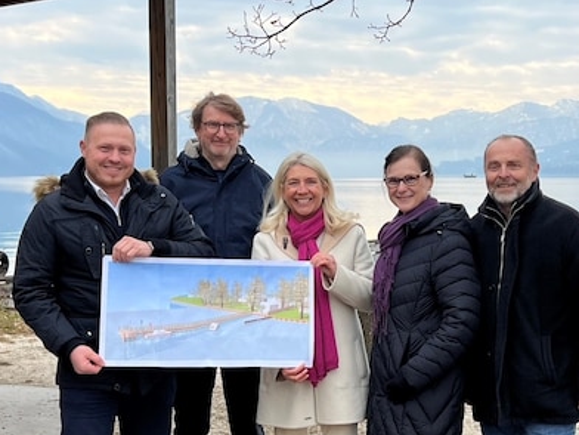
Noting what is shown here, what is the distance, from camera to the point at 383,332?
3477mm

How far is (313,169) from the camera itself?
3.71 meters

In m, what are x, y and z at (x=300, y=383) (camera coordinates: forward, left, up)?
(3.74, -0.05, -0.68)

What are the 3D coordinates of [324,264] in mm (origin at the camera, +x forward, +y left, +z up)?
(3591, -137, -182)

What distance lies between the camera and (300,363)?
3598 mm

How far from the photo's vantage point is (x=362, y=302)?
11.9 feet

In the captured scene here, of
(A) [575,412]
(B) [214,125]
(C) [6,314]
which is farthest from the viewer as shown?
(C) [6,314]

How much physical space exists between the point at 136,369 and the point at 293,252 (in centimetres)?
77

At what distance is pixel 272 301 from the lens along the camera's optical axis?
12.0 feet

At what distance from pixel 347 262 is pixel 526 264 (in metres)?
0.74

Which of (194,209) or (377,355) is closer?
(377,355)

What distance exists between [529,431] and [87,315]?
68.7 inches

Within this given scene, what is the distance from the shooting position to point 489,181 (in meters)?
3.45

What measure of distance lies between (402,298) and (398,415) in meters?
0.44

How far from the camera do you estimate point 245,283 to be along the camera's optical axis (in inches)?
145

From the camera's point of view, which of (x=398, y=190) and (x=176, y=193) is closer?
(x=398, y=190)

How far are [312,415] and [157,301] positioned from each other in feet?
2.56

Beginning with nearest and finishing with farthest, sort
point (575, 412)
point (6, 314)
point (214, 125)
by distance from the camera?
point (575, 412), point (214, 125), point (6, 314)

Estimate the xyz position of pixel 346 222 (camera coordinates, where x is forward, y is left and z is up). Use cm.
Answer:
(372, -23, -2)

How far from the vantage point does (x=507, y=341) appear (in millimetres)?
3387

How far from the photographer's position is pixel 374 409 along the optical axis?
11.5 ft

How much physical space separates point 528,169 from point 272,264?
1056 mm

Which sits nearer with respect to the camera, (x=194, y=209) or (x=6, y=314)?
(x=194, y=209)
